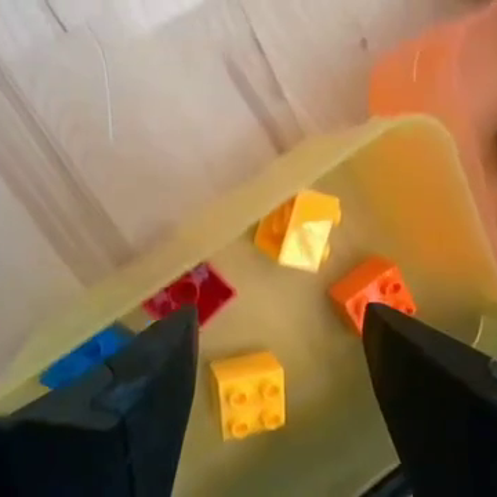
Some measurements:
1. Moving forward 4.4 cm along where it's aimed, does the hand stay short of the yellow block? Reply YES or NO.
YES
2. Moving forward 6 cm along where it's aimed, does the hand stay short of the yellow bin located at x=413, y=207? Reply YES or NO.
YES
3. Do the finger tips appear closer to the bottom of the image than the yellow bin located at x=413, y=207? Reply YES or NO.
YES
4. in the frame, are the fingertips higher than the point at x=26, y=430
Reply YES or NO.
YES
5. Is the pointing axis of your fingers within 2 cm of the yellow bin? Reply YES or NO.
NO
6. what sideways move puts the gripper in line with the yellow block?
1.0 cm to the left
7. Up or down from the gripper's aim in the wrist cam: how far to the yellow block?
7.8 cm down
